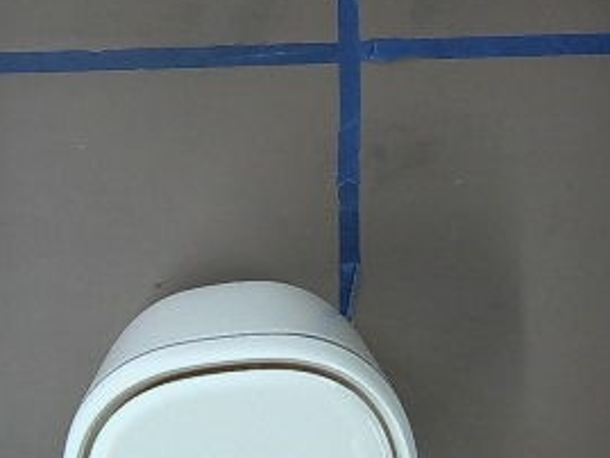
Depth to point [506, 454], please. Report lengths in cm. 53.9 centimeters
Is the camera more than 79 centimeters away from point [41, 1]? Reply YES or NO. NO
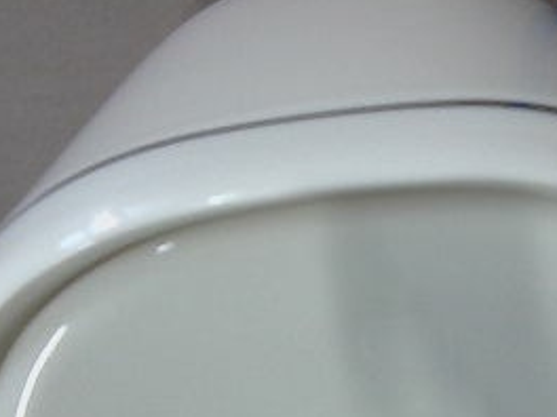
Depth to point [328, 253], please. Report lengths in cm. 13.0 centimeters
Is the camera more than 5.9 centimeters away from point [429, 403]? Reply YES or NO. YES
